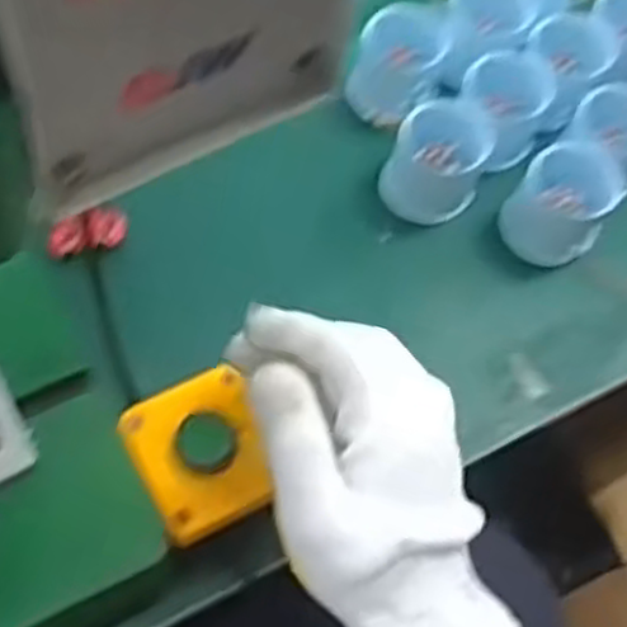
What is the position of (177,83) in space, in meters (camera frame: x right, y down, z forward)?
(-0.031, -0.052, 0.215)

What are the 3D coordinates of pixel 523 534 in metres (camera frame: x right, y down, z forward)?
(0.273, 0.291, 1.313)

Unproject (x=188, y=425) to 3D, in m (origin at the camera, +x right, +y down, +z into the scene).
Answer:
(-0.060, 0.053, 0.458)

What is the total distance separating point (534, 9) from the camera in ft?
2.075

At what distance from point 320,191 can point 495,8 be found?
0.562ft

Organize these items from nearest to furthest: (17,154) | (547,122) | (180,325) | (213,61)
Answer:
1. (17,154)
2. (213,61)
3. (180,325)
4. (547,122)

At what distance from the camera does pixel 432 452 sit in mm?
406

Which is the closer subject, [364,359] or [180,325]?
[364,359]

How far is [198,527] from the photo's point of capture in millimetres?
443

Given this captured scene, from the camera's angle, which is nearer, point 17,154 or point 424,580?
point 17,154

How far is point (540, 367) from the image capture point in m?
0.572

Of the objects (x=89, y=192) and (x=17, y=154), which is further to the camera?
(x=89, y=192)

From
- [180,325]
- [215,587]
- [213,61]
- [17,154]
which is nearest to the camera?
[17,154]

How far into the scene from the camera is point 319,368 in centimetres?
39.1

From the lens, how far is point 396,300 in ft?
1.923

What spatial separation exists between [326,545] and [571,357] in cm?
25.3

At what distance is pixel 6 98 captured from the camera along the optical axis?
0.179m

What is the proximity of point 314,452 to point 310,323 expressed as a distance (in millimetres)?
54

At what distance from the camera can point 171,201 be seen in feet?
1.885

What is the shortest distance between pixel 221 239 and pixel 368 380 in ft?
0.717

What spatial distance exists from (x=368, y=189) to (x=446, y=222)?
0.052 metres

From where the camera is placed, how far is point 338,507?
382 millimetres

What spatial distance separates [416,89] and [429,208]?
0.268ft
